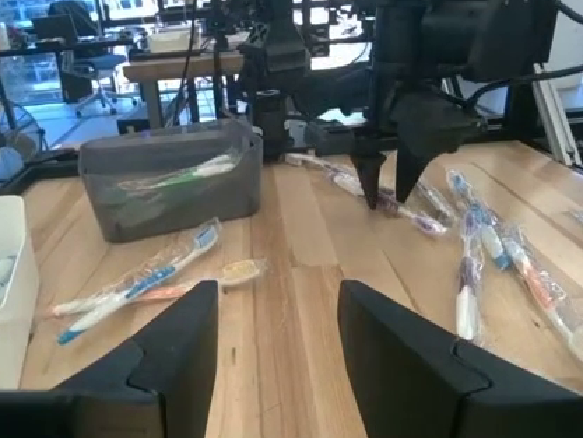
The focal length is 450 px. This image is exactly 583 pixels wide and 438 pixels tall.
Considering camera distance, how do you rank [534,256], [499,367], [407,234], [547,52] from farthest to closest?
[547,52]
[407,234]
[534,256]
[499,367]

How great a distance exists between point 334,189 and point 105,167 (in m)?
0.273

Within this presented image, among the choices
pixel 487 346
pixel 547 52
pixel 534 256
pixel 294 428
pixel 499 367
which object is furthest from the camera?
pixel 547 52

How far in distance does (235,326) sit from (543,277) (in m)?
0.247

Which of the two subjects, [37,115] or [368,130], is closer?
[368,130]

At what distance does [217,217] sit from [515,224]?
0.990 feet

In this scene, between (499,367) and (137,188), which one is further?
(137,188)

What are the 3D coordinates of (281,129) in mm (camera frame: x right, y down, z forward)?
(-16, -129, 655)

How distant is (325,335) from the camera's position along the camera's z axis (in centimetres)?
33.0

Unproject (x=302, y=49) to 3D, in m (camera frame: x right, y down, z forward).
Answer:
(0.014, -0.224, 0.603)

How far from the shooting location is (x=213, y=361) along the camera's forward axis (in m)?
0.090

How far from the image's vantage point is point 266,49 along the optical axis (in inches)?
22.89

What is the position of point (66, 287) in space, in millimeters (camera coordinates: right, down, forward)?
(-205, 63, 393)

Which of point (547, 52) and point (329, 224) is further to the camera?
point (547, 52)

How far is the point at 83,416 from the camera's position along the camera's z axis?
0.106 feet

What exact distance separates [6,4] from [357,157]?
4242 millimetres

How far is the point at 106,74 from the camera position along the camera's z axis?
3564 mm

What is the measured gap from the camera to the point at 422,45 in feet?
1.326

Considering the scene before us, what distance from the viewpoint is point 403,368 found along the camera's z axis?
0.250 feet

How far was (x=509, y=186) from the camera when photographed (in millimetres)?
554

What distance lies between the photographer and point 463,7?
0.369 metres

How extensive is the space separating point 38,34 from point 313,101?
146.60 inches

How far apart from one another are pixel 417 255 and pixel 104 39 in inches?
145.44
